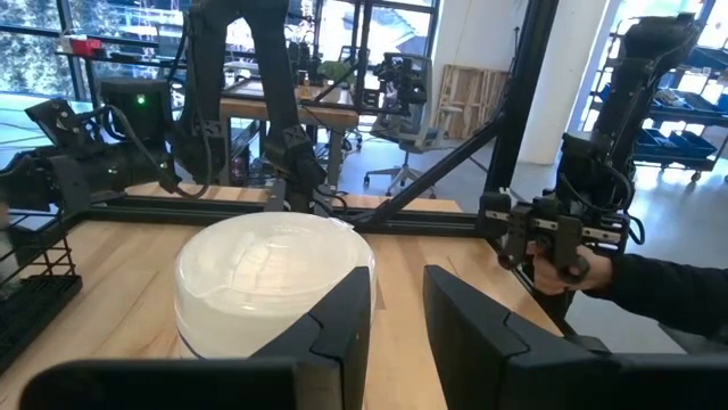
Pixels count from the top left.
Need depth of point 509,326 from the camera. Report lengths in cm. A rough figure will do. 7 cm
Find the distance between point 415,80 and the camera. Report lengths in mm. 1795 mm
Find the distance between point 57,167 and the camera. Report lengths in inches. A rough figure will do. 14 in
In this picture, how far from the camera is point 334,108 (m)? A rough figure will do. 1.93 m
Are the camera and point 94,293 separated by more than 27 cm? yes
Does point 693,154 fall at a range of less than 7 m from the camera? yes
